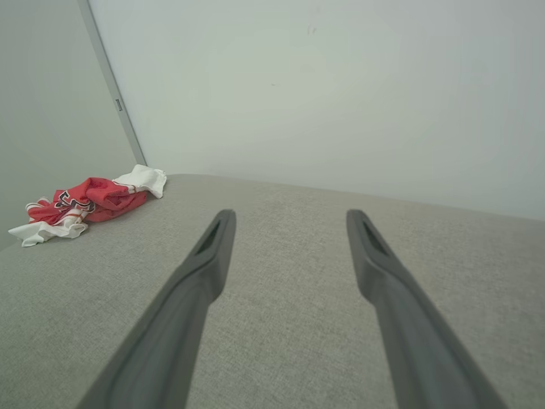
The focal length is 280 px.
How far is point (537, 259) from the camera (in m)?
0.26
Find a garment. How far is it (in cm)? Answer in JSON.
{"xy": [101, 197], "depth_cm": 40.3}
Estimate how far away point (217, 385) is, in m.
0.19
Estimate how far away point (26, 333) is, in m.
0.26
